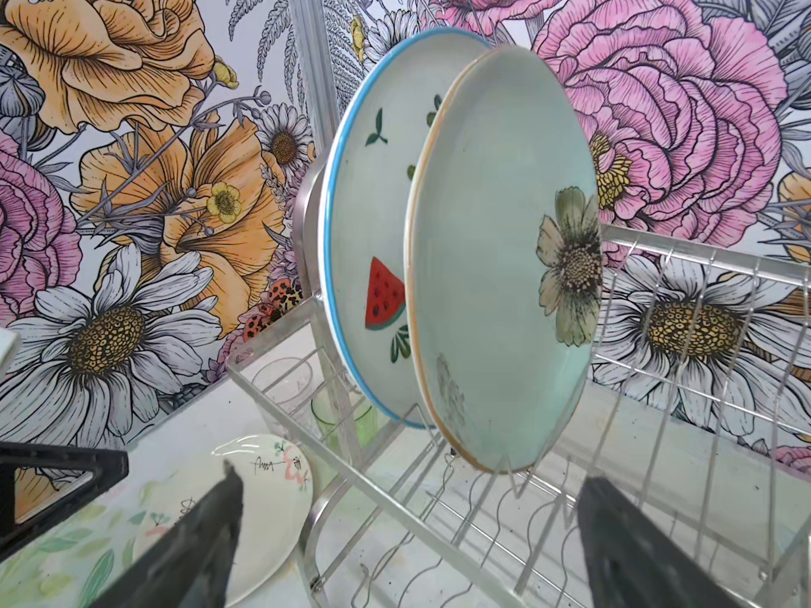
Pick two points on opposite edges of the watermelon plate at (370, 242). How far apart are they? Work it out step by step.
Real size ≈ 15.0 cm
Edges: (354, 380), (423, 32)
Size in pixels = sqrt((423 - 354)^2 + (380 - 32)^2) = 355 px
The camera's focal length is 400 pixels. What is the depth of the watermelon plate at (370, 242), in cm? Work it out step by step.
Distance = focal length * real size / size in pixels = 400 * 15.0 / 355 = 16.9 cm
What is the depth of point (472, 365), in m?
0.191
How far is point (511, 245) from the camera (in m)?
0.222
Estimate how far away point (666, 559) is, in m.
0.066
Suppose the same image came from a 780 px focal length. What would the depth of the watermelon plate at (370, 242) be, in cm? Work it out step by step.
Distance = focal length * real size / size in pixels = 780 * 15.0 / 355 = 33.0 cm
